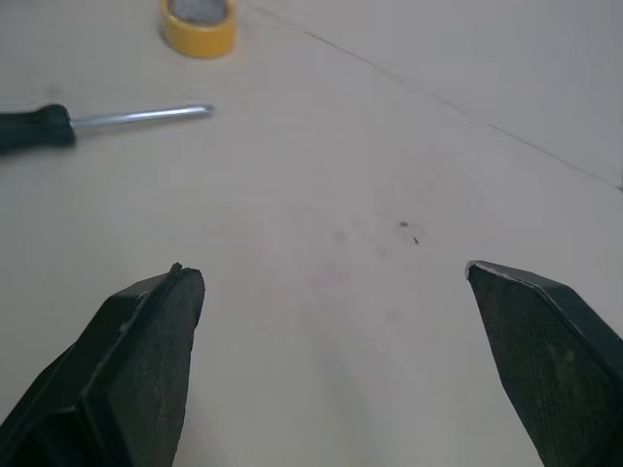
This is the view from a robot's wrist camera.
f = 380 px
Query: The point at (x=86, y=154) or the point at (x=105, y=312): which one is nearer the camera?
Result: The point at (x=105, y=312)
Query: which of the point at (x=310, y=243) and the point at (x=535, y=320) does the camera see from farther away
Result: The point at (x=310, y=243)
Query: distance the point at (x=501, y=375) and the point at (x=86, y=154)
In cm, please.
Result: About 20.8 cm
Query: How far does the camera sit from the point at (x=164, y=384) in cm?
Result: About 7.2 cm
